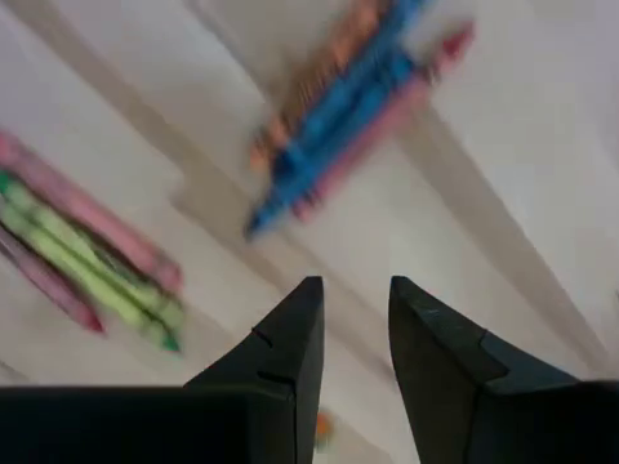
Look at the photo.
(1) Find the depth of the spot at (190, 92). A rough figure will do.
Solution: 15 cm
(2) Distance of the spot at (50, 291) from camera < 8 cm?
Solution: No
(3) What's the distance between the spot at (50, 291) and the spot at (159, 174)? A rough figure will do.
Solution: 7 cm
